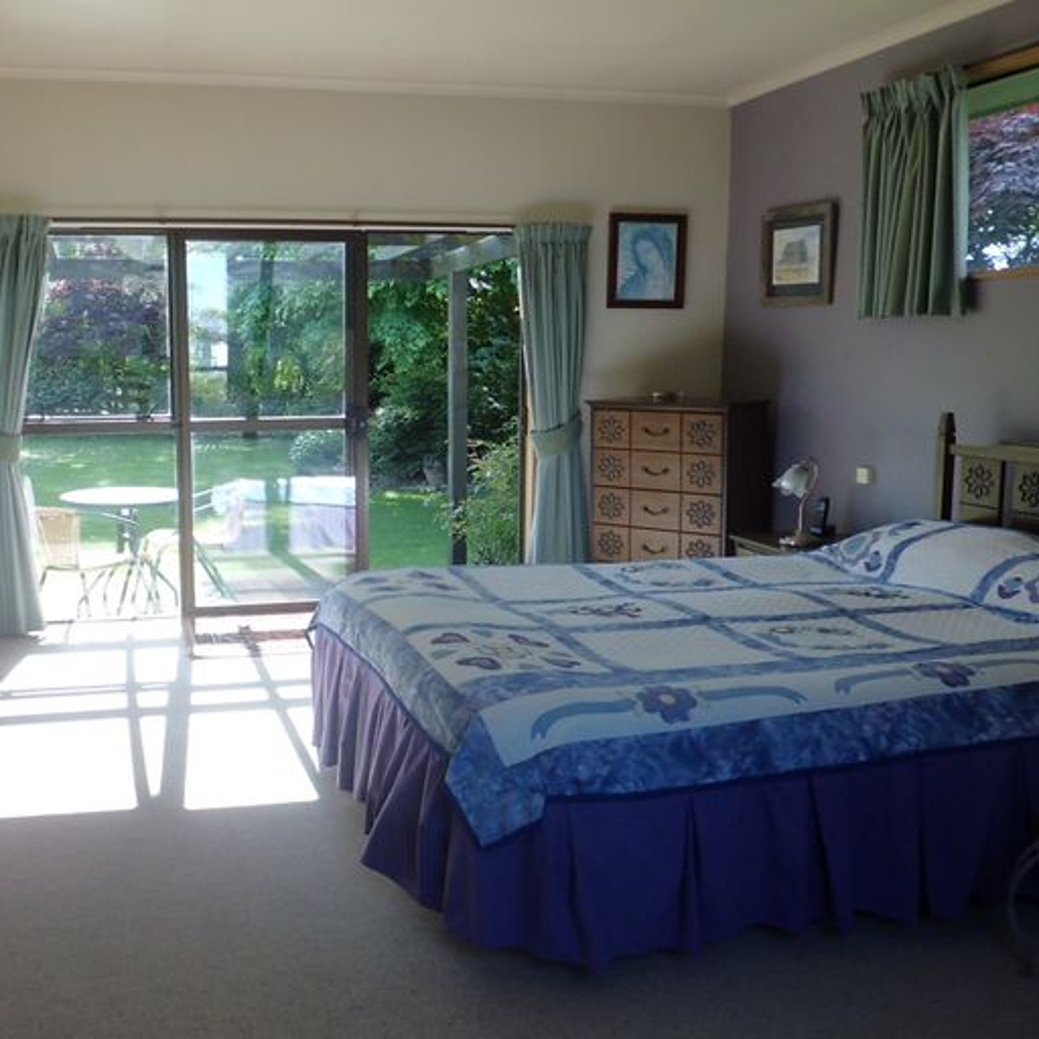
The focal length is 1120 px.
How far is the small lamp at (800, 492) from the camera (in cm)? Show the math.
Edge pixels: (798, 461), (797, 549)
Actual span ≈ 40.0 cm
Span in pixels = √((798 - 797)² + (549 - 461)²) = 88 px
Distance = focal length · actual span / span in pixels = 1120 · 40.0 / 88 = 509.1 cm
